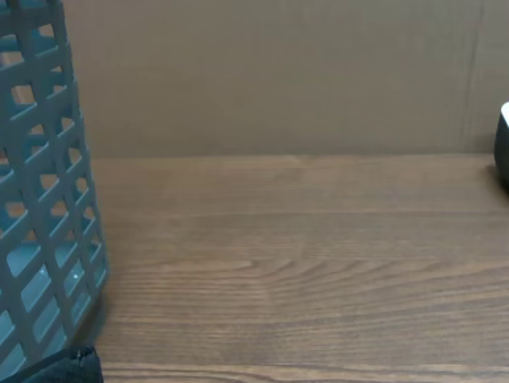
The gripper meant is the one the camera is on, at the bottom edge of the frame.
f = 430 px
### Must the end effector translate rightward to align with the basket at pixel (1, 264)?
no

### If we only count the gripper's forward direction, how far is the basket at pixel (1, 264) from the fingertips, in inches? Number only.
3.8

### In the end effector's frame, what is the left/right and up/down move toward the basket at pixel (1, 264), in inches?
left: 5.8, then down: 1.4

